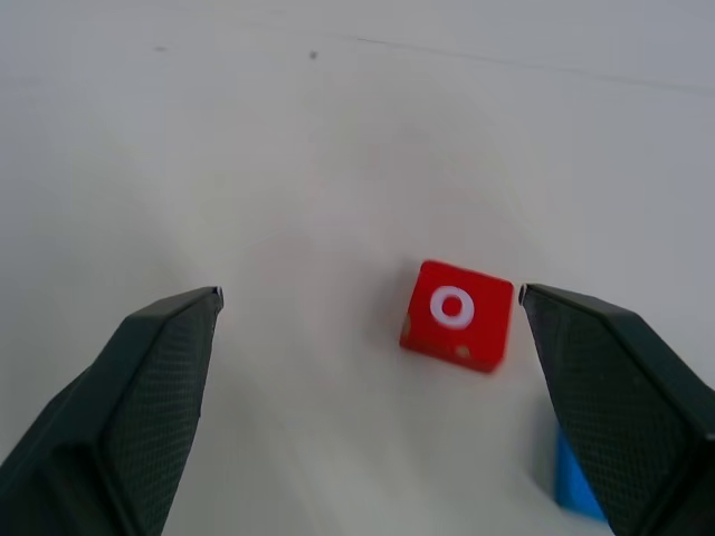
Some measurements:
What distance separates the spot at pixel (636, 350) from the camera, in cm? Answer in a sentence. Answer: The spot at pixel (636, 350) is at a depth of 6.6 centimetres.
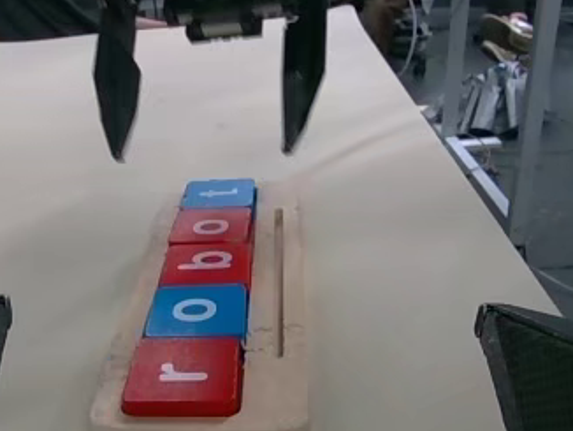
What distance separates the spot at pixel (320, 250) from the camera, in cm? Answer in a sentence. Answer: The spot at pixel (320, 250) is at a depth of 28.2 centimetres.
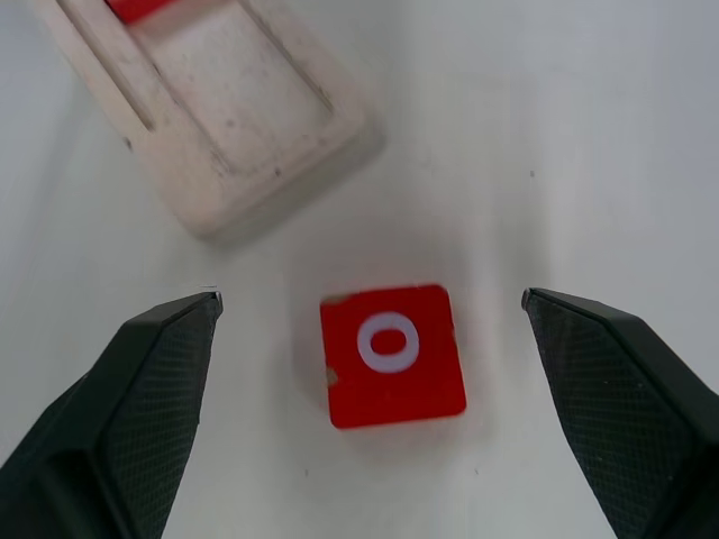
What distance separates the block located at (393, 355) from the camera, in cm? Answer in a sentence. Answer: The block located at (393, 355) is at a depth of 10.8 centimetres.
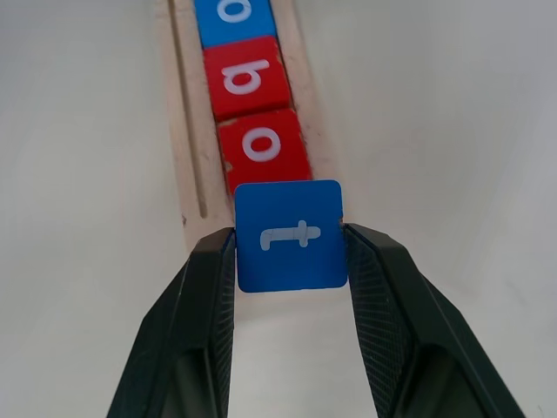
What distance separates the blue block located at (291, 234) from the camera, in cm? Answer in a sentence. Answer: The blue block located at (291, 234) is at a depth of 9.8 centimetres.
